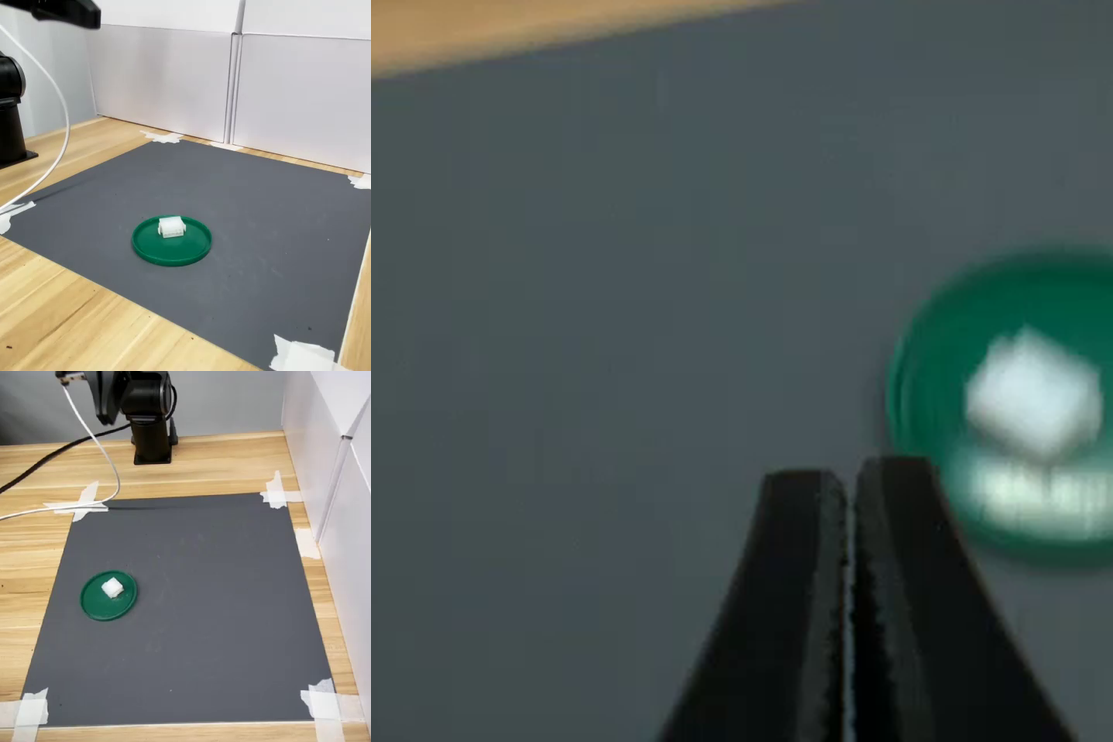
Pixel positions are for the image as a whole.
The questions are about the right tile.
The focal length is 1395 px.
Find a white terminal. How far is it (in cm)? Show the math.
Location: (1035, 395)
Edges: (980, 366), (1097, 435)
Size in pixels = sqrt((1097 - 980)^2 + (435 - 366)^2) = 136 px
Real size ≈ 3.2 cm
Depth = focal length * real size / size in pixels = 1395 * 3.2 / 136 = 32.8 cm
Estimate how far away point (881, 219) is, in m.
0.392
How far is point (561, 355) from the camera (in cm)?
38.3
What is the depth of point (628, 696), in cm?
31.7
